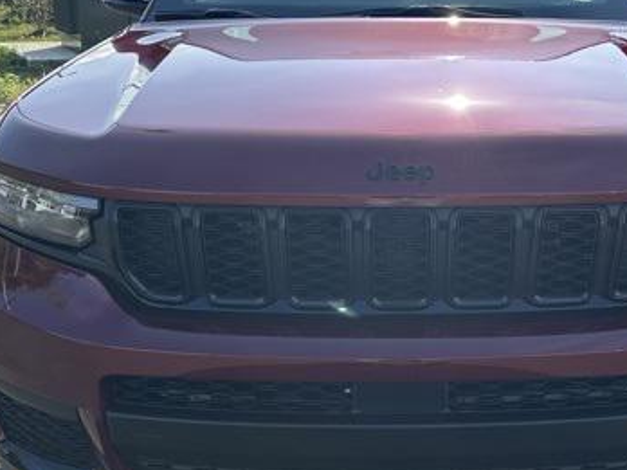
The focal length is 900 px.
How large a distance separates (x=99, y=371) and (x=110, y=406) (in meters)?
0.07

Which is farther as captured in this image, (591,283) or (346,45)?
(346,45)

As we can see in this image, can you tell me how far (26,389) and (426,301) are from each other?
0.84 m

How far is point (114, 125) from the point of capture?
1937 millimetres

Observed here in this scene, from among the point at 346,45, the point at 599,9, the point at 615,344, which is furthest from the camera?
the point at 599,9

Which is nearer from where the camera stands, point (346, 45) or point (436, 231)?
point (436, 231)

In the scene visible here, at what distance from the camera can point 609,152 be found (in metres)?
1.74

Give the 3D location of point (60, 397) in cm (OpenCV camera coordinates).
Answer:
(-50, 32, 186)

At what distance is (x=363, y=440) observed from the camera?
1.71 meters

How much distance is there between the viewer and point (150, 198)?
1.79 meters

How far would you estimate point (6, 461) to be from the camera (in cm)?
206

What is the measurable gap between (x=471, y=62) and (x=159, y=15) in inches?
50.2

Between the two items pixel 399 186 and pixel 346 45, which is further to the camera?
pixel 346 45

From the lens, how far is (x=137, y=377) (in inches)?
70.5

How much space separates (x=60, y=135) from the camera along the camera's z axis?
1.96 meters

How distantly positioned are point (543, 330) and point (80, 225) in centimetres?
95

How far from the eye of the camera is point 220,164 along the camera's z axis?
5.81 ft

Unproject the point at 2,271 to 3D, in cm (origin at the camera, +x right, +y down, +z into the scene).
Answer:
(-66, 8, 199)

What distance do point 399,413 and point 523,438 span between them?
24 centimetres

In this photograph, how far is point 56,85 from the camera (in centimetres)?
233

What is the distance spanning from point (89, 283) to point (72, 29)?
11.2 m

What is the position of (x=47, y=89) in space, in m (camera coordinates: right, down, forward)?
(-0.66, -0.37, 2.31)

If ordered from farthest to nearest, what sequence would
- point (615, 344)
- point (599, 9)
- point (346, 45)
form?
point (599, 9) > point (346, 45) > point (615, 344)
